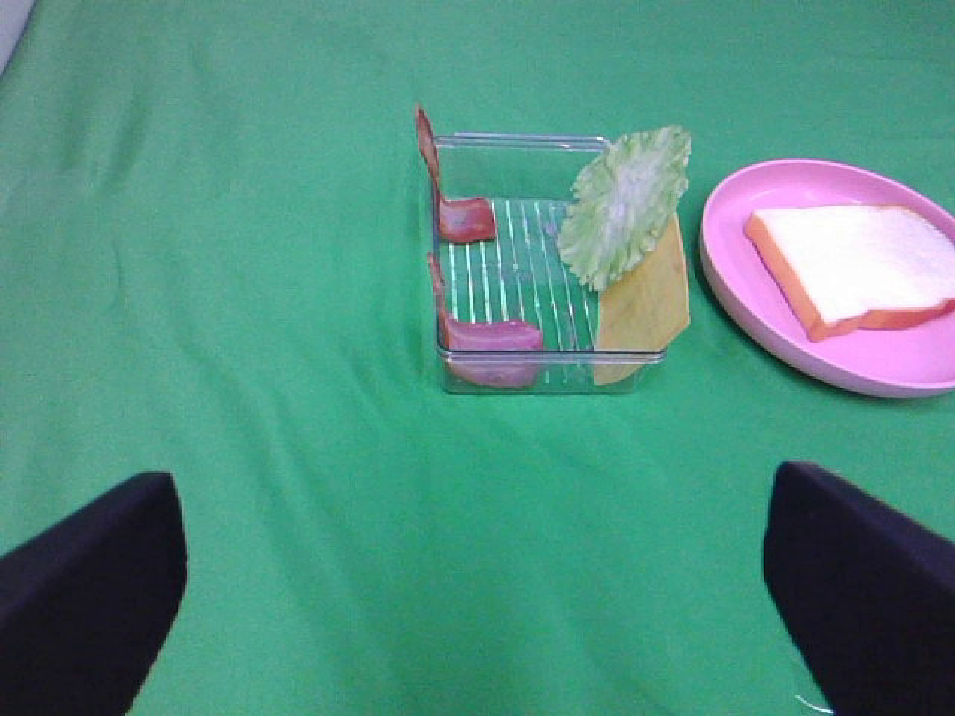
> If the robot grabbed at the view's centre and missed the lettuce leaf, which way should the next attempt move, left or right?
right
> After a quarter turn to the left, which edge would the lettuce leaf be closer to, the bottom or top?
top
